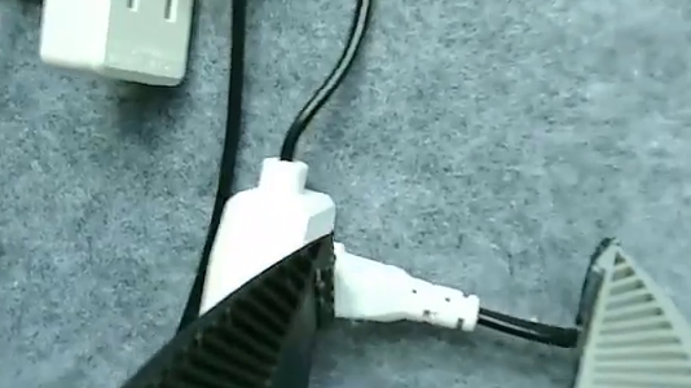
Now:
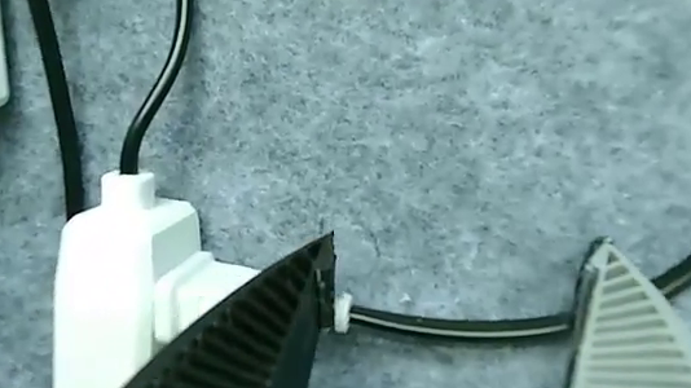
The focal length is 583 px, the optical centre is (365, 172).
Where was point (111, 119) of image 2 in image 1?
[275, 112]
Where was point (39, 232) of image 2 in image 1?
[180, 207]
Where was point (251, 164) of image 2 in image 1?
[403, 174]
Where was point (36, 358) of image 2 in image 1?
[152, 327]
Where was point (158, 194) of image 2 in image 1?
[307, 186]
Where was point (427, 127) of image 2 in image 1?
[585, 164]
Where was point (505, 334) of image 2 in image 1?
hidden
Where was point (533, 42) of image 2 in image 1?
out of view
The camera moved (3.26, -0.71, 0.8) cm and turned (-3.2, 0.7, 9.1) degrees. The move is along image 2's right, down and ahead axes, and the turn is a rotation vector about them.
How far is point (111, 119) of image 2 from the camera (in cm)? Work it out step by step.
Same point in image 1: (275, 112)
Lens distortion: small
Without the rotation = (275, 112) rotated by (3.2, -0.7, -9.1) degrees = (256, 95)
Shift in x = 256 - 111 = 145 px
Pixels from centre = 256 - 365 = -109 px
Depth = (focal length * move right - pixels from centre * move ahead) / shift = (583 * 3.26 - (-109) * 0.8) / 145 = (1900.58 - (-87.2)) / 145 = 1987.78 / 145 = 13.7 cm
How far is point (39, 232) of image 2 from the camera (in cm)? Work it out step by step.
Same point in image 1: (180, 207)
Lens distortion: small
Without the rotation = (180, 207) rotated by (3.2, -0.7, -9.1) degrees = (178, 204)
Shift in x = 178 - 39 = 139 px
Pixels from centre = 178 - 365 = -187 px
Depth = (focal length * move right - pixels from centre * move ahead) / shift = (583 * 3.26 - (-187) * 0.8) / 139 = (1900.58 - (-149.6)) / 139 = 2050.18 / 139 = 14.7 cm
